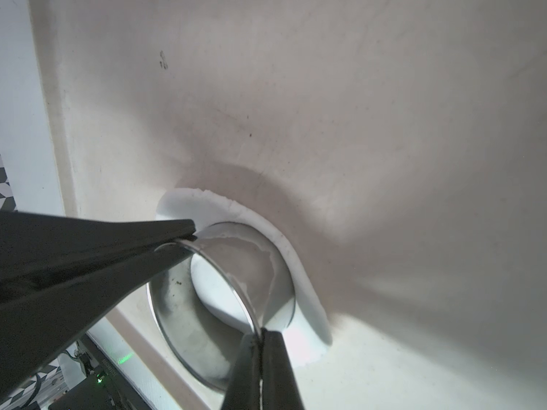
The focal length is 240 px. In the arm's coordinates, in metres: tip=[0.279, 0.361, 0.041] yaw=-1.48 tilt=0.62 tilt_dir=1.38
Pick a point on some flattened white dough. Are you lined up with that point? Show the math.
Flattened white dough: at (302, 283)
Where the gripper would land, going straight down: (269, 315)
Error right in the picture ≈ 0.009 m
Error up in the picture ≈ 0.011 m
Picture right, in the arm's axes = (cos(yaw), sin(yaw)) = (cos(-1.48), sin(-1.48)) = (0.091, -0.996)
Picture up, in the arm's axes = (-sin(yaw), cos(yaw)) = (0.996, 0.091)
Move = error right × picture right + error up × picture up = 0.009 × (0.091, -0.996) + 0.011 × (0.996, 0.091) = (0.012, -0.008) m
Goal = tip + move = (0.279, 0.361) + (0.012, -0.008) = (0.291, 0.353) m
Length of the move = √(0.012² + (-0.008)²) = 0.014 m
Lined up (within 0.02 m)? 0.014 < 0.02, so yes
